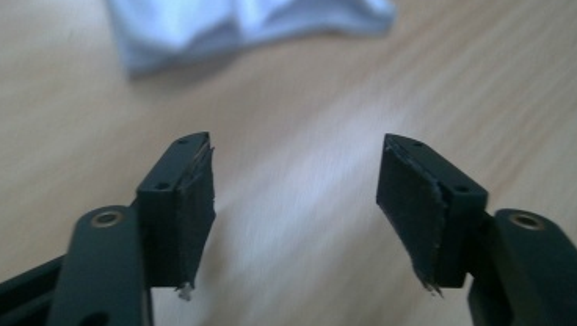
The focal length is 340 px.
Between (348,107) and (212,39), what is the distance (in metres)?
0.07

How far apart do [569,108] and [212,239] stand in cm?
17.5

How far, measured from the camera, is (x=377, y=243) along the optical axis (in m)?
0.13

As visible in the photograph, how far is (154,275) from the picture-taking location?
0.262 ft

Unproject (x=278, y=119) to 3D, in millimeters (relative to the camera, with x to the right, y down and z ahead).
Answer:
(-5, -19, 150)

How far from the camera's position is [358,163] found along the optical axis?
0.14 metres

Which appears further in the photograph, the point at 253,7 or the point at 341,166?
the point at 253,7

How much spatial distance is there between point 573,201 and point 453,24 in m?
0.10

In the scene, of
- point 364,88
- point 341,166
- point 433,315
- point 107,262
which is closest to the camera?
point 107,262

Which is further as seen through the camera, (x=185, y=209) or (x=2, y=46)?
(x=2, y=46)

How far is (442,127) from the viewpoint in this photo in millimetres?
155

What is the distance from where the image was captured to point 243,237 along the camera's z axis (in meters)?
0.12

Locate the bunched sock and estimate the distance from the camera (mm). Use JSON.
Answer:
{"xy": [240, 16], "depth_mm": 168}

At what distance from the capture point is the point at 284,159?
0.465ft

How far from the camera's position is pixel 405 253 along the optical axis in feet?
0.42

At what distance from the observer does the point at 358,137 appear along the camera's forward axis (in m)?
0.15

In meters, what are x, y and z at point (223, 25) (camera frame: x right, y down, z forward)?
(-0.030, -0.063, 0.156)

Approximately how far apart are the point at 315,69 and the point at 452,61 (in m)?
0.07
